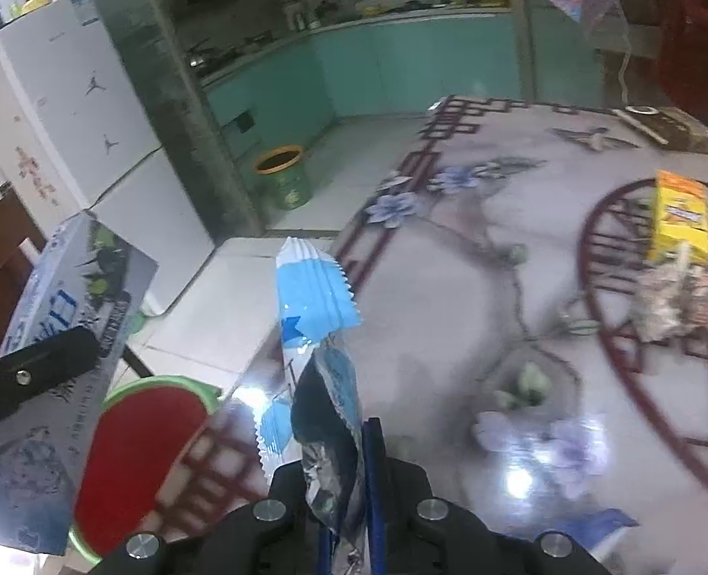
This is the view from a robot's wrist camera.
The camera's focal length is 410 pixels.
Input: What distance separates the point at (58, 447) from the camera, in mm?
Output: 125 millimeters
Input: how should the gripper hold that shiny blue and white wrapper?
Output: gently, by the middle, without tearing it
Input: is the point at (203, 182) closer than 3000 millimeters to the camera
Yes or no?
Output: Yes
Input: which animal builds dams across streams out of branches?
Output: a beaver
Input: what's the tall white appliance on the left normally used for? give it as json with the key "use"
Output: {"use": "keeping food and drinks cold"}
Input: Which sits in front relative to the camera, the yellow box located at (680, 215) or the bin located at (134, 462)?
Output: The yellow box
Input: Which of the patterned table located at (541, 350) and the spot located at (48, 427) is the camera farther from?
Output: The patterned table
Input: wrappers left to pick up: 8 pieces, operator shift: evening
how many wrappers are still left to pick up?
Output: 8 pieces
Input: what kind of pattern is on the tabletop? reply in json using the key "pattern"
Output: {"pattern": "flowers and branches with dark red lattice borders"}
